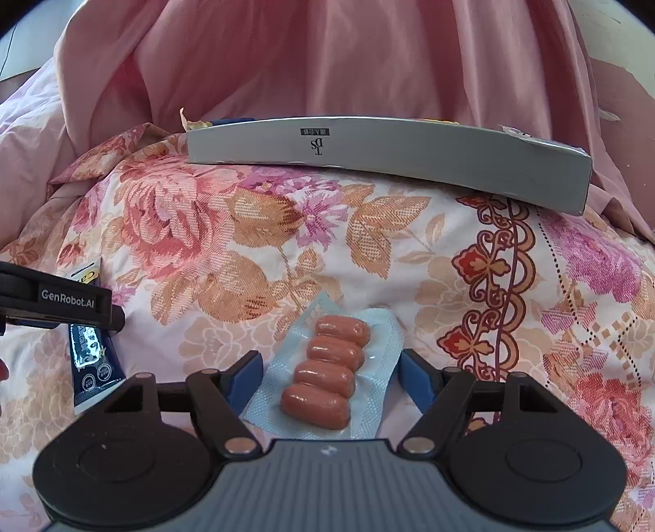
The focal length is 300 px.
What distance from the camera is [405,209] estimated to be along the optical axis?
0.173 metres

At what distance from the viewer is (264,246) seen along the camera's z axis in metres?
0.204

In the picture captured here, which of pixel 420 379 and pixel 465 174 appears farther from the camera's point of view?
pixel 465 174

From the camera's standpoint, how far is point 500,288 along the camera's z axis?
0.508ft

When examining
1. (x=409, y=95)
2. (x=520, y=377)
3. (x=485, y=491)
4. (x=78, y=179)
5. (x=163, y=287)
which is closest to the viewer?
(x=485, y=491)

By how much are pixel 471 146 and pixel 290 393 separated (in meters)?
0.161

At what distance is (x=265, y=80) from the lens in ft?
1.543

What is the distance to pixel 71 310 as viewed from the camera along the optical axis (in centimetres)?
11.1

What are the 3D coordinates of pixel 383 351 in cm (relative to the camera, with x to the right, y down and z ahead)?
(2.5, 3.1, 13.8)

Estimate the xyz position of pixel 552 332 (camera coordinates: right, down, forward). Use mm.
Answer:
(134, 29, 146)

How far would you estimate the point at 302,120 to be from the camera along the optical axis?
0.188 m

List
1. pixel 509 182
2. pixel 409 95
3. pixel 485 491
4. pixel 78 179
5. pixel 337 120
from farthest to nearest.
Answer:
1. pixel 409 95
2. pixel 78 179
3. pixel 337 120
4. pixel 509 182
5. pixel 485 491

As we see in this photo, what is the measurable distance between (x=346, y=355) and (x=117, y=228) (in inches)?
10.19

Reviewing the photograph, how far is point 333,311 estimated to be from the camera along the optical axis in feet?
0.609

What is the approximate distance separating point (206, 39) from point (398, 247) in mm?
453

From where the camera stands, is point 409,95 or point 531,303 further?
point 409,95

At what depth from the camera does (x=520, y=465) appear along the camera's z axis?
43 mm

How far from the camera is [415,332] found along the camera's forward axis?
17.2 cm

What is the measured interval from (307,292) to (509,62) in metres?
0.387

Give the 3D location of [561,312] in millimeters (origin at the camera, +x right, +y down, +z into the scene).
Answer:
(140, 17, 144)

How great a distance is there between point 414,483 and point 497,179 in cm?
16.4

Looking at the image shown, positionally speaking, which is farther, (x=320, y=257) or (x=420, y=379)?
(x=320, y=257)

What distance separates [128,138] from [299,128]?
301 mm
